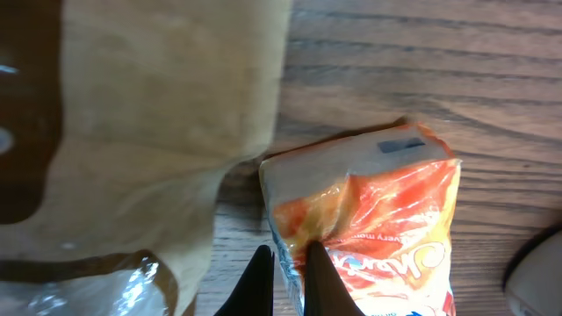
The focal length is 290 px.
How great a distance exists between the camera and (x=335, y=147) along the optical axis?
0.293 ft

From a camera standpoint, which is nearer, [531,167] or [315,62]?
[315,62]

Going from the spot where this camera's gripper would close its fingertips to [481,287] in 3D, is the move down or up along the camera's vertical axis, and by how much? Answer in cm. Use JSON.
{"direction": "down", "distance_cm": 3.3}

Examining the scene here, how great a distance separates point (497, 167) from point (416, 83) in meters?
0.054

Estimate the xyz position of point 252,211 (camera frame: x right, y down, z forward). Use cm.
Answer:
(-1.0, 1.8, 9.9)

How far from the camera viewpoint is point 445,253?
9.7 centimetres

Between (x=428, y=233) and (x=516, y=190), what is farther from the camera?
(x=516, y=190)

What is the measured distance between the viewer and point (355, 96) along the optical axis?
0.086m

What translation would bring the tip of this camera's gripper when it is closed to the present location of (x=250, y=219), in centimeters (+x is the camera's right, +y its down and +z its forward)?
(-1.0, -1.3, 0.5)

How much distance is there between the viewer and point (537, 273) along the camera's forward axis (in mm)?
128

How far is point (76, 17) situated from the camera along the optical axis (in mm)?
63

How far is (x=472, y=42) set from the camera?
0.085 metres

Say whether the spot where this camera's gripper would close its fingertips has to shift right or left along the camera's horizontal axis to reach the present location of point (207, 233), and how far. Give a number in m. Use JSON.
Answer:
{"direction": "left", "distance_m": 0.025}

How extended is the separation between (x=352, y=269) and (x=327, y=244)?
14 mm

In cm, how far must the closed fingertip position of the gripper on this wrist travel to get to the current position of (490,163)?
8.8

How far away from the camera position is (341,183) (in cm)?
8.0

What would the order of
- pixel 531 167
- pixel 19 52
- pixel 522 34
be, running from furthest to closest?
1. pixel 531 167
2. pixel 522 34
3. pixel 19 52

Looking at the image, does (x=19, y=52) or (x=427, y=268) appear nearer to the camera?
(x=19, y=52)

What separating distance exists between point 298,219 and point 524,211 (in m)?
0.112

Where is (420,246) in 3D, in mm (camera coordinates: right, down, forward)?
(45, 28, 93)

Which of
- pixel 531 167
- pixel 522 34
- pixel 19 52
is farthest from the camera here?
pixel 531 167

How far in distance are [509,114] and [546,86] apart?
0.56 inches

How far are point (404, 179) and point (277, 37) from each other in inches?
2.10

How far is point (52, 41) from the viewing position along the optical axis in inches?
2.51

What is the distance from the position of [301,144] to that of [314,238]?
2.9cm

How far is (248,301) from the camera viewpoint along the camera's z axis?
0.062 m

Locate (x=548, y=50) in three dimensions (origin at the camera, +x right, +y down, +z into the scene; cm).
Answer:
(8.6, -3.5, 9.1)
